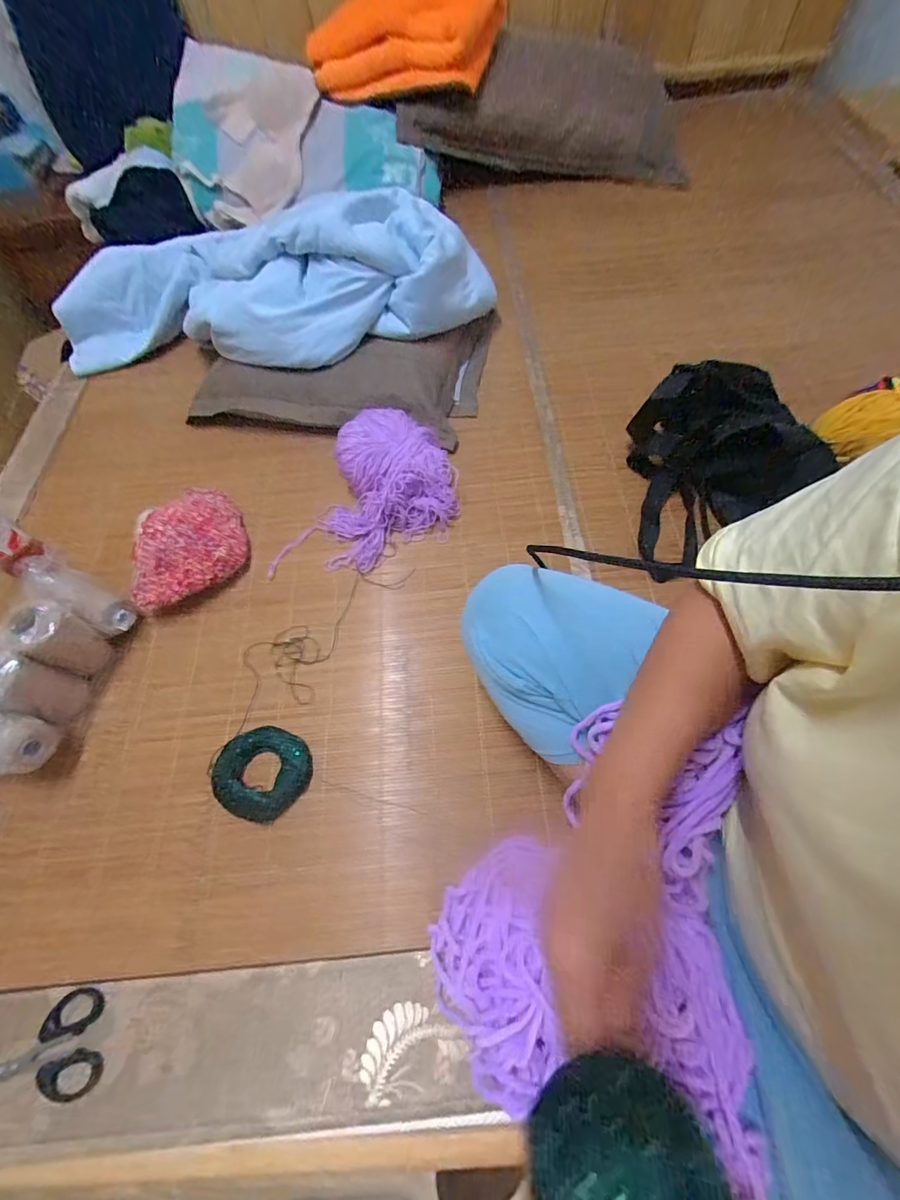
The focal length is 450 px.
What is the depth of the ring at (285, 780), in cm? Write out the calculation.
Edge pixels: (209, 774), (313, 774)
Physical size ≈ 11.6 cm
Size in pixels = 313 - 209 = 104 px
Depth = focal length * physical size / size in pixels = 450 * 11.6 / 104 = 50.2 cm
